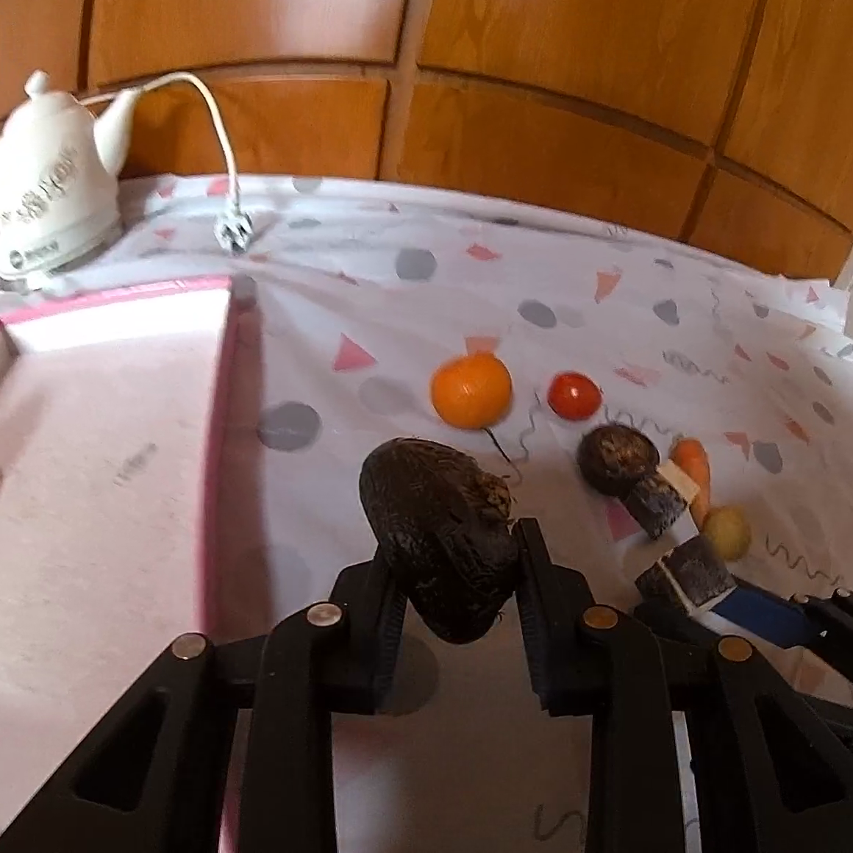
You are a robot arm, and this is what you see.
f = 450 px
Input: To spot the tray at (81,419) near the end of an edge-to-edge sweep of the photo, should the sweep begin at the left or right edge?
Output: right
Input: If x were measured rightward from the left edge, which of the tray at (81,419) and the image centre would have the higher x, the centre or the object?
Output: the centre
